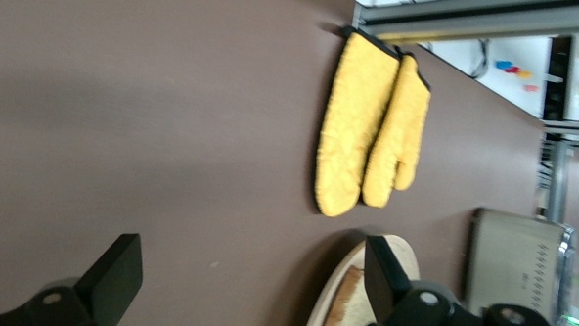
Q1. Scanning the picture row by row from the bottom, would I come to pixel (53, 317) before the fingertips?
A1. yes

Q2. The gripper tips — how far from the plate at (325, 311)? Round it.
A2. 33 cm

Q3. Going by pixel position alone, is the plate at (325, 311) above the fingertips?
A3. no

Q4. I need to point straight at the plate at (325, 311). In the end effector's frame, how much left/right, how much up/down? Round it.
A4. 7 cm to the right; 19 cm down

